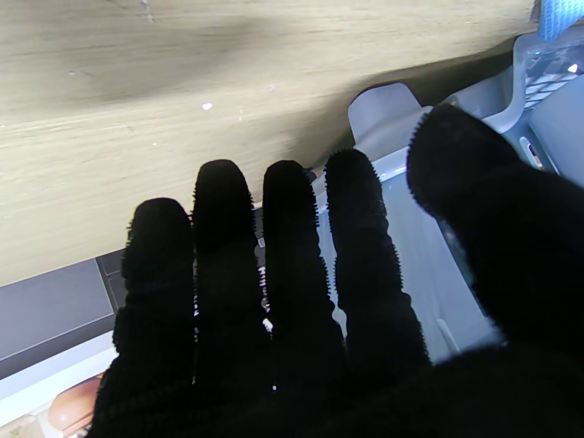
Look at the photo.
**Say whether pixel x=12, y=26 sits closer to the lens than pixel x=272, y=38 does.**
yep

**Tell me the distance from the camera to pixel x=383, y=315. Roughly is fine.**
About 9 centimeters.

**how far away is pixel x=430, y=298 from the camera in this shot
Roughly is fine.**
21 centimeters from the camera.

